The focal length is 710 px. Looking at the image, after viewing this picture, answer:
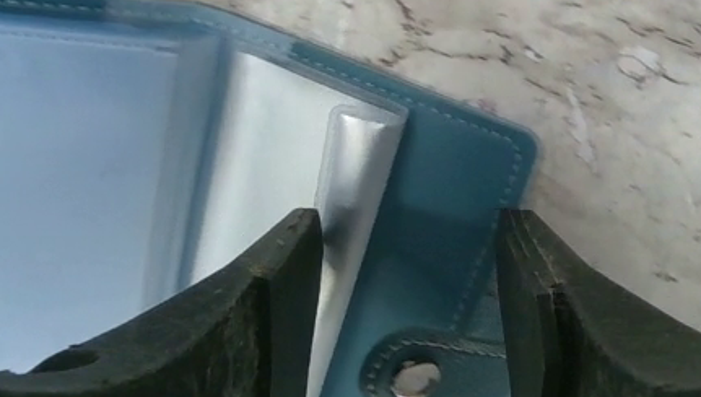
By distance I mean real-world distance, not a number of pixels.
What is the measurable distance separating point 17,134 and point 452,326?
0.100 meters

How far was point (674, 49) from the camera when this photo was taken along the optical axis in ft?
0.411

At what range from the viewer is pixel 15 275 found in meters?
0.164

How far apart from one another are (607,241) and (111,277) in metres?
0.111

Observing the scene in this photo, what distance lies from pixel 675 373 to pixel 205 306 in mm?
59

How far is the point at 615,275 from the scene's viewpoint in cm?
14.8

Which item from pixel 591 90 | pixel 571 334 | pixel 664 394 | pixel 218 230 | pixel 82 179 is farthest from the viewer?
pixel 218 230

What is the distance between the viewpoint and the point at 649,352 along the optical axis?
0.236 ft

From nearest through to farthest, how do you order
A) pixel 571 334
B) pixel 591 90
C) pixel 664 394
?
pixel 664 394, pixel 571 334, pixel 591 90

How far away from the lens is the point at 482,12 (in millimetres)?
137

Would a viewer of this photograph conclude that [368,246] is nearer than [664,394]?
No

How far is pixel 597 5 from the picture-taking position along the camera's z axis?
12.8 cm

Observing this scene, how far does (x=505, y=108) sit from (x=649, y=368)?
0.278ft

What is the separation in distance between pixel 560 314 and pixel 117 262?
0.362ft

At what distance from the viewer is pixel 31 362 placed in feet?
0.583

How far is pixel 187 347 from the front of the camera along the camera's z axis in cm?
8.1

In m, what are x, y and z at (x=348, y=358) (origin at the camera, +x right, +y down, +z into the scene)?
(0.000, 0.039, 0.179)

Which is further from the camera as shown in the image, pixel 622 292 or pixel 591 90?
pixel 591 90

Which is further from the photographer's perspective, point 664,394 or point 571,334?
point 571,334

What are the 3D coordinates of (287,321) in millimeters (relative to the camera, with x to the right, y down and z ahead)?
(-10, 19, 117)

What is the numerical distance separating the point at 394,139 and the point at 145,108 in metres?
0.051

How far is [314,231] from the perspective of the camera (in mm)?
141

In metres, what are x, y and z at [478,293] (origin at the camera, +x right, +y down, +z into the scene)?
(0.029, 0.021, 0.159)
